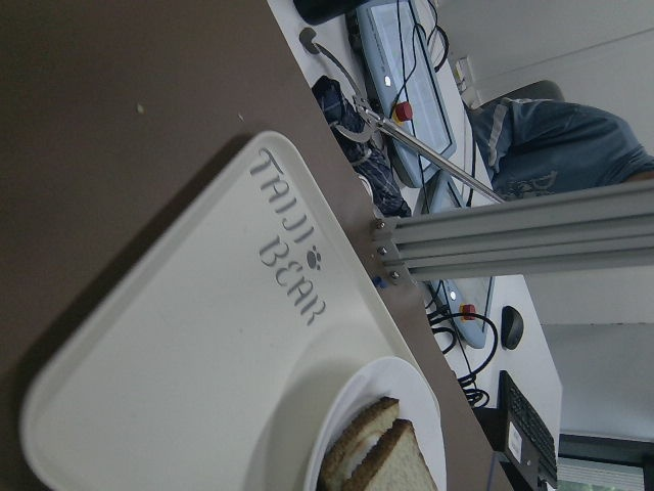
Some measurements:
A string stretched from the spot at 498,175 to the spot at 94,374 would measure 137.2 centimeters.
The distance from the camera to the spot at 498,175 comes out to 142.7 centimeters.
Between the spot at 149,340 and the spot at 273,323, the greater distance from the camera belongs to the spot at 273,323.
From the lens, the spot at 273,87 is about 38.9 centimeters away.
